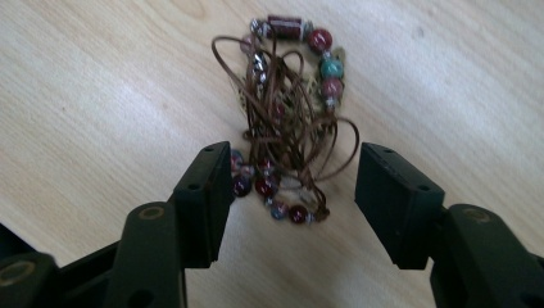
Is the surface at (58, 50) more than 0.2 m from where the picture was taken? No.
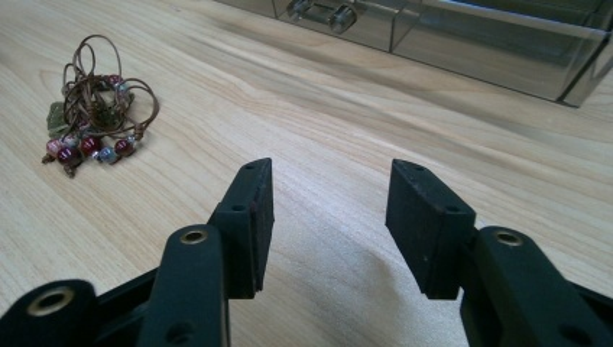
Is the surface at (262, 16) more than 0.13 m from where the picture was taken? Yes.
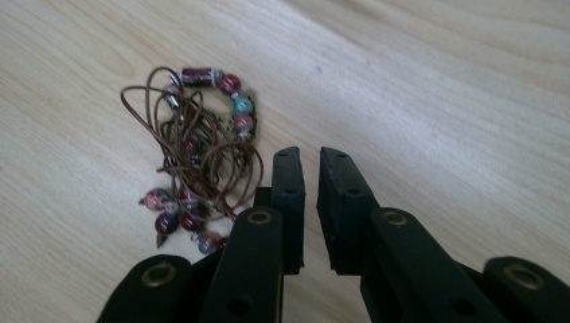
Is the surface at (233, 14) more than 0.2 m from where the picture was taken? No.
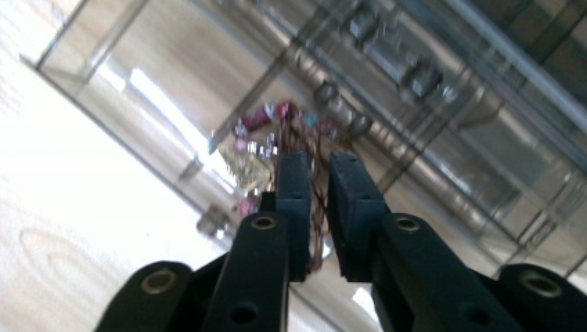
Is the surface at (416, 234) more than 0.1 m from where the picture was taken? No.
